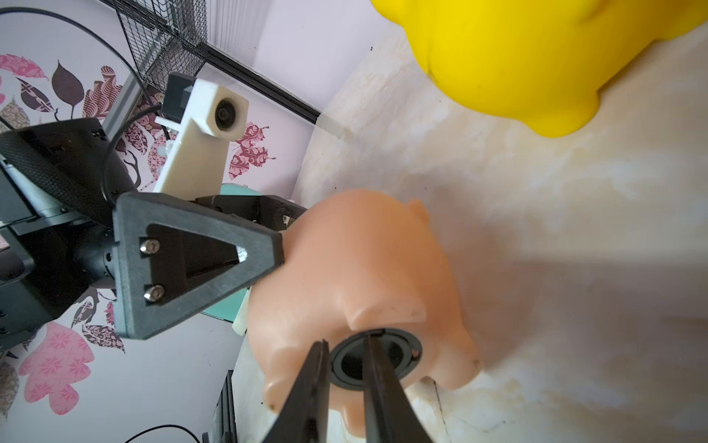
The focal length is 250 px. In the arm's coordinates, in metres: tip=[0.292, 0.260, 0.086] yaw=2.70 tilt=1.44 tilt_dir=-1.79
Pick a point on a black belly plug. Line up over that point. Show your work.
Black belly plug: pixel (409, 356)
Spot straight below the gripper: (400, 369)
Offset right in the image: about 0.007 m
Offset up in the image: about 0.002 m
Image right, in the arm's axes = (cos(yaw), sin(yaw)) = (cos(2.70), sin(2.70)) = (-0.904, 0.427)
Image up, in the arm's axes = (-sin(yaw), cos(yaw)) = (-0.427, -0.904)
Move = offset right * image right + offset up * image up = 0.007 * (-0.904, 0.427) + 0.002 * (-0.427, -0.904) = (-0.007, 0.001) m
Goal = tip + move = (0.292, 0.260) + (-0.007, 0.001) = (0.285, 0.261) m
Distance to move = sqrt((-0.007)^2 + 0.001^2) = 0.007 m
Lined up already (within 0.02 m)? 0.007 < 0.02, so yes
